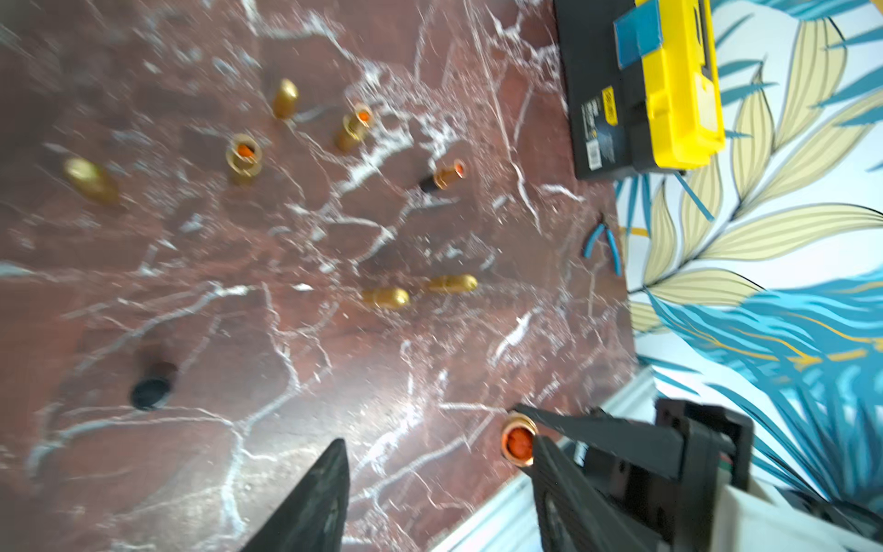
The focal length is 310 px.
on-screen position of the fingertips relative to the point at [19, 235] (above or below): Below.
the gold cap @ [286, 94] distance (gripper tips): 279 mm.
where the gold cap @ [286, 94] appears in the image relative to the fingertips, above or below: Above.
